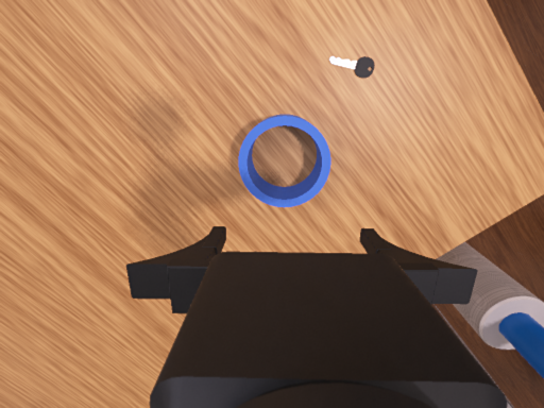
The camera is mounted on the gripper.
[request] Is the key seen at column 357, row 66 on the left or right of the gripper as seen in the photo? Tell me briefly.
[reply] The answer is right.
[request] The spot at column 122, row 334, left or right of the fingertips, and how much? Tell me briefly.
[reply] About 24.5cm left.
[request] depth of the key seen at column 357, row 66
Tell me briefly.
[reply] Depth: 29.2cm.
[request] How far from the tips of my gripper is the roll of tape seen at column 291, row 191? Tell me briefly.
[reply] Looks like 16.5cm.
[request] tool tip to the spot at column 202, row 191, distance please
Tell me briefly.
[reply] The fingertips are 21.6cm from the spot at column 202, row 191.
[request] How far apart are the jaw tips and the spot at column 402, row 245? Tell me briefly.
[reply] That's about 26.1cm.
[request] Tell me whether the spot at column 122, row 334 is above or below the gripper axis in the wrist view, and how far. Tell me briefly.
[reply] I'd say 25.9cm down.
